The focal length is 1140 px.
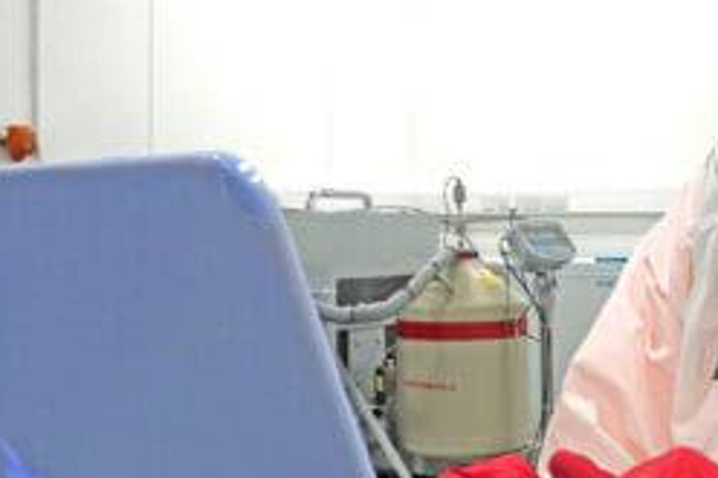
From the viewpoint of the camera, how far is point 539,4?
491 cm

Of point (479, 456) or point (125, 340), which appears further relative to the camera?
point (479, 456)

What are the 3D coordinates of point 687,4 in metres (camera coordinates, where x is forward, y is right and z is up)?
(4.40, 1.31, 0.94)

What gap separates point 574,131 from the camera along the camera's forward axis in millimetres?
4804

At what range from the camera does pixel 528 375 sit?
118 inches

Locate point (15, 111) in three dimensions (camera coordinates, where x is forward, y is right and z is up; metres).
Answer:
(4.10, -1.14, 0.43)

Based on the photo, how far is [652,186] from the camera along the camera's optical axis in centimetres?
452

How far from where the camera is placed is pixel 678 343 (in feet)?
3.96

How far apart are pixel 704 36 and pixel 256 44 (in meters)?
1.83

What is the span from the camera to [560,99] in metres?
4.84

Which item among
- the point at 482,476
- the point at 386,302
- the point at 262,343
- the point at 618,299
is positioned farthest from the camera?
the point at 386,302

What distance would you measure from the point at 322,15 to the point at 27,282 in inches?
188

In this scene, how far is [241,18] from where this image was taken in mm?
4753

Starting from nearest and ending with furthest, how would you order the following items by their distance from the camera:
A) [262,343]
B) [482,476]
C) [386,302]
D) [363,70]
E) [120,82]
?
[262,343], [482,476], [386,302], [120,82], [363,70]

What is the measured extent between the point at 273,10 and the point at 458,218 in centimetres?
211

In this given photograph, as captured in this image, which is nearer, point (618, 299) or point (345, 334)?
point (618, 299)

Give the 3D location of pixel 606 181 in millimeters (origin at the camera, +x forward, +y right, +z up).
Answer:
(4695, 1038, 244)

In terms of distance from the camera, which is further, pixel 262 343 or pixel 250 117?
pixel 250 117

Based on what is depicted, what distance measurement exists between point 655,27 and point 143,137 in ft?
6.72

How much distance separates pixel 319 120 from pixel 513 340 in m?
2.31

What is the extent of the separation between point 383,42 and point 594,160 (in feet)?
3.88

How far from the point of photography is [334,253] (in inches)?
107

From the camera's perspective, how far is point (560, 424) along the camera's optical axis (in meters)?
1.20
